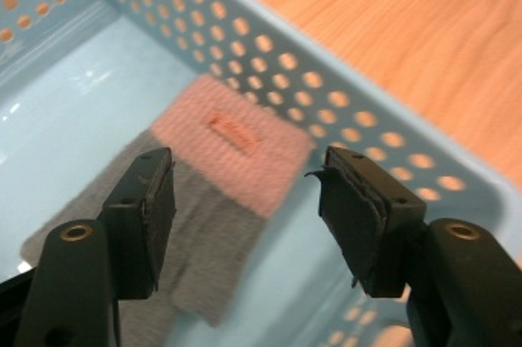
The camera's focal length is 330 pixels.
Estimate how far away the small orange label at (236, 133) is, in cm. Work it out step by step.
Actual size ~ 3.1 cm
Opposite edges: (211, 115), (257, 148)
Apparent size = sqrt((257 - 211)**2 + (148 - 115)**2) = 57 px
Depth = focal length * actual size / apparent size = 330 * 3.1 / 57 = 17.9 cm
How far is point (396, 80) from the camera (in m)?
0.240
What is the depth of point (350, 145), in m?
0.171
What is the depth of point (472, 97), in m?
0.237
